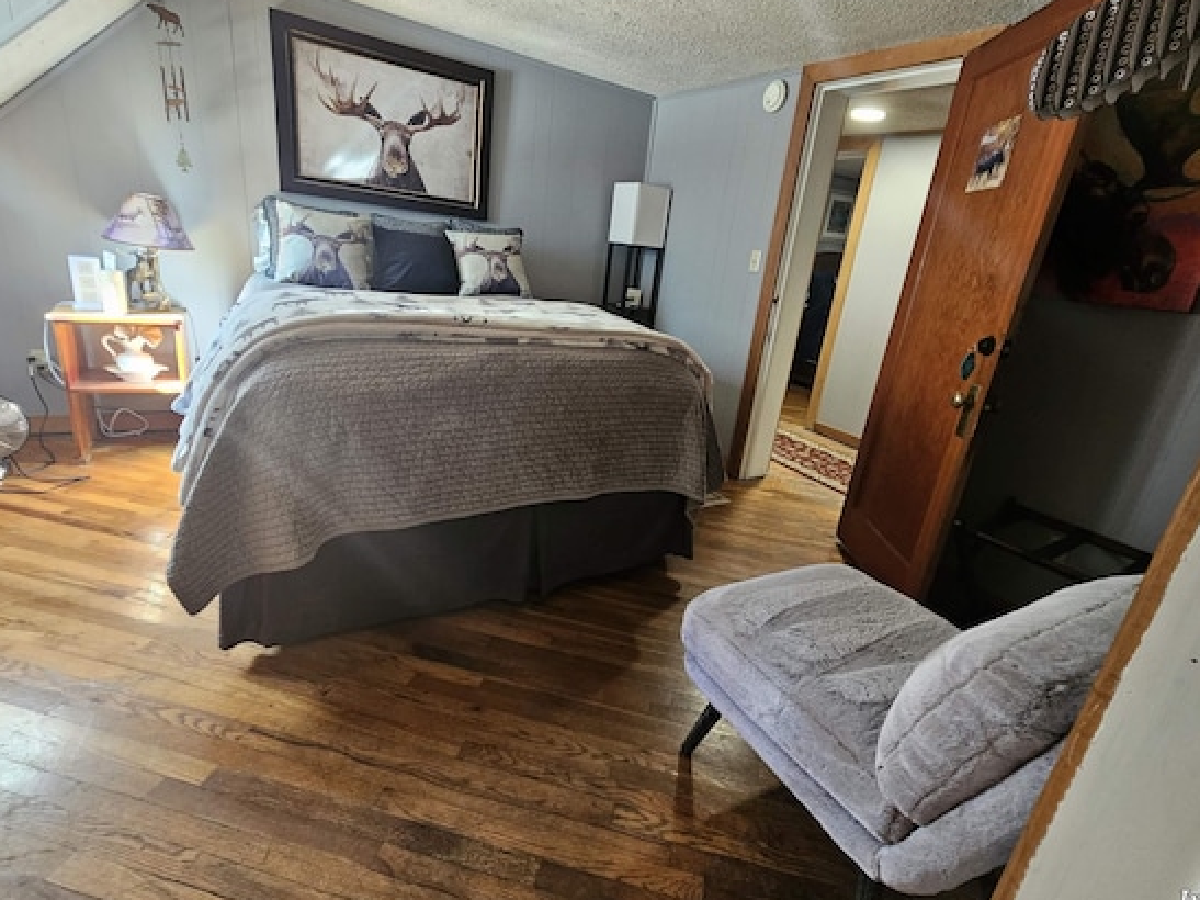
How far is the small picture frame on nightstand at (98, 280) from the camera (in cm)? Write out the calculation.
Opposite edges: (71, 284), (127, 284)
True span ≈ 24.0 cm
Apparent span = 127 − 71 = 56 px
Focal length ≈ 590 px
Depth = focal length × true span / apparent span = 590 × 24.0 / 56 = 252.9 cm
